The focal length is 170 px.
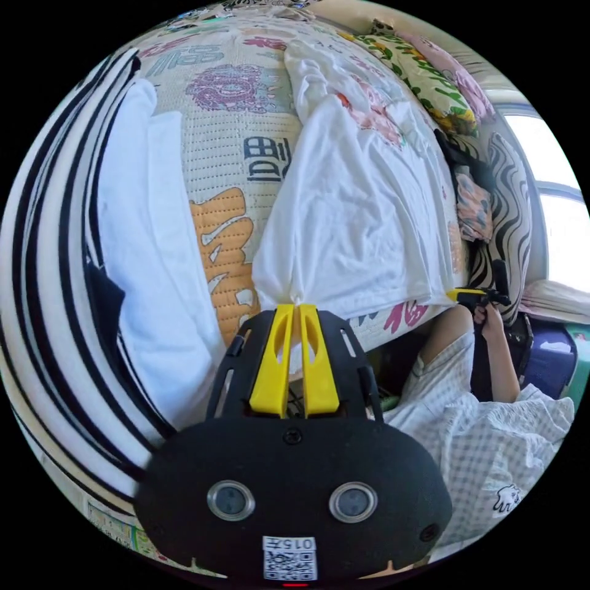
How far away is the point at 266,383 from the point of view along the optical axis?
0.227ft

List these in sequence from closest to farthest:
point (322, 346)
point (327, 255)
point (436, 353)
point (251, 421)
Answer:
point (251, 421)
point (322, 346)
point (327, 255)
point (436, 353)

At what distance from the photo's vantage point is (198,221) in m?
0.141

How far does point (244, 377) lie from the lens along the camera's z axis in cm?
7.1

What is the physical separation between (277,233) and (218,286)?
0.078 metres

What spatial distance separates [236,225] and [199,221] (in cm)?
3.8

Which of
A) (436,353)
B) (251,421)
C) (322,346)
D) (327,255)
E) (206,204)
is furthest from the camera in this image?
(436,353)

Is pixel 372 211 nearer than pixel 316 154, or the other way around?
pixel 316 154

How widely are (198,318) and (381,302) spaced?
24.4cm

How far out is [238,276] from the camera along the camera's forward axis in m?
0.166

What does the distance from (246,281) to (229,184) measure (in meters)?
0.105

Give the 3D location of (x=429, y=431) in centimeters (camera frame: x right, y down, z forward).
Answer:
(26.2, 25.9, 22.0)

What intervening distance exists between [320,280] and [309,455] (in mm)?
174

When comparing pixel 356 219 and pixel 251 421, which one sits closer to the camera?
pixel 251 421

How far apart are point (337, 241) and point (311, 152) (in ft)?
0.375

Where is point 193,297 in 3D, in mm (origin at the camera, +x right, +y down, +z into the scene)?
(-76, -3, 111)

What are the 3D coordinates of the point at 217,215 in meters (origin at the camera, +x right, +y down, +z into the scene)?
(-0.080, -0.085, 0.147)

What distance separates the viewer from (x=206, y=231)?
0.146 meters

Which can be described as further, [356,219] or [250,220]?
[356,219]

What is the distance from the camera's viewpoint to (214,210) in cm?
14.5

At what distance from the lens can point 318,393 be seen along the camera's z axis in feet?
0.214

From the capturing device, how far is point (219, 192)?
0.142 m

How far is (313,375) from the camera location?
0.073 m
